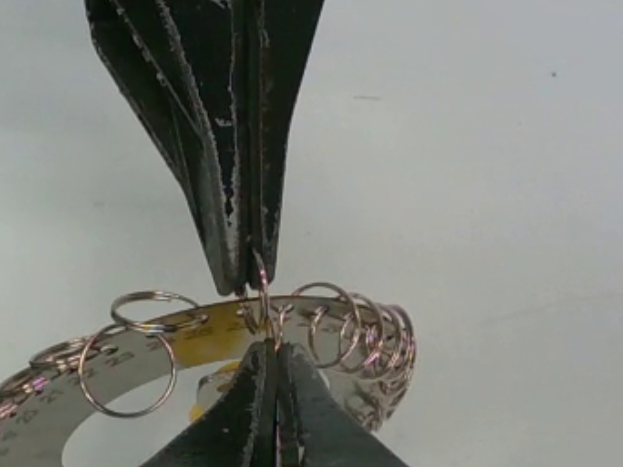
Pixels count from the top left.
[INFO] deeper object, the spot at x=403, y=26 vs the spot at x=616, y=369: spot at x=403, y=26
[INFO] est. distance the spot at x=237, y=130 to the spot at x=75, y=157 (cm): 32.7
[INFO] nearer of the spot at x=30, y=99 and the spot at x=237, y=130: spot at x=237, y=130
[INFO] the spot at x=554, y=134 or the spot at x=75, y=157 farther away: spot at x=554, y=134
